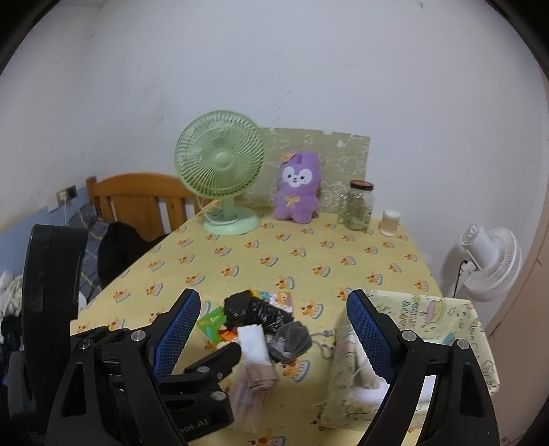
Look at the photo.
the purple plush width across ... 12.0 centimeters
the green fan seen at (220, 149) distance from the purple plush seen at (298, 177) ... 26.5 centimeters
